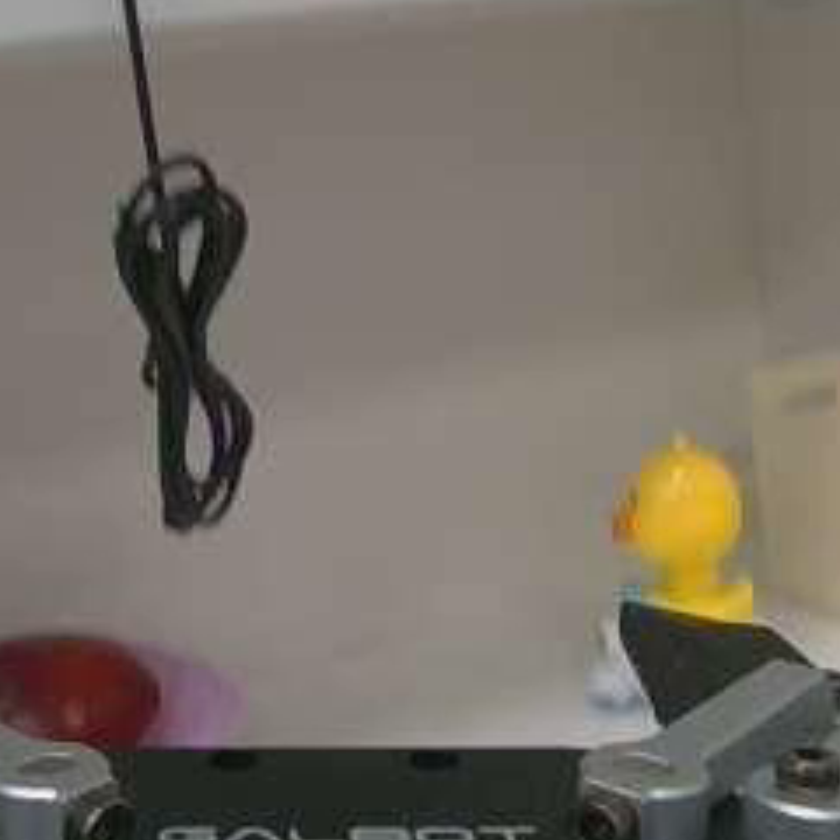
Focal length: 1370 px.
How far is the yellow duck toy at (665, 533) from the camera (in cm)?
60.1
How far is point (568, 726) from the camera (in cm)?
63.2
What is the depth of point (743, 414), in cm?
84.3
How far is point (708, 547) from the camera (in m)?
0.615
